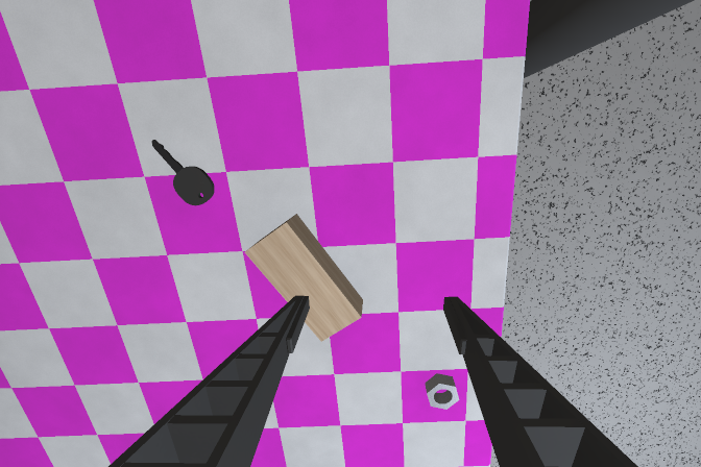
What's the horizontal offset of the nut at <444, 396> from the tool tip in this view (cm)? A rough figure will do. right: 6 centimeters
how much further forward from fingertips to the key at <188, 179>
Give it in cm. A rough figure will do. 12 centimeters
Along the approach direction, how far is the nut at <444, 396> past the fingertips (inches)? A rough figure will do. 4 inches
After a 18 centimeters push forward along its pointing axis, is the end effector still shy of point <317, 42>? no
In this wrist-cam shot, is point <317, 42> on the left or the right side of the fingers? left
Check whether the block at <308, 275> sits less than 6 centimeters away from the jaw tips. no
